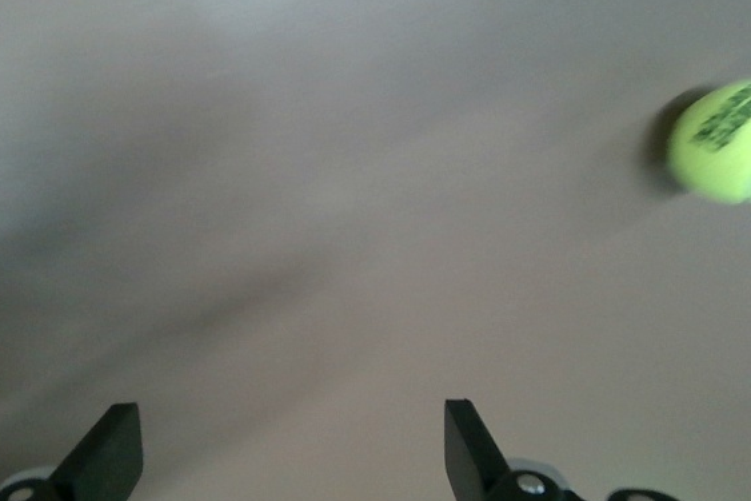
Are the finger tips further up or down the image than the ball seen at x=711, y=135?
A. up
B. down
B
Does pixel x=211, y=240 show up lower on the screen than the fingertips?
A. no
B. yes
A
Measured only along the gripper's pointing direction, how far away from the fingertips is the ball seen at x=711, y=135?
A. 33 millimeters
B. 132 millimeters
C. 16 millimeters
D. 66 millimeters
B
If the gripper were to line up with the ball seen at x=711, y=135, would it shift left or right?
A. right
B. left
A
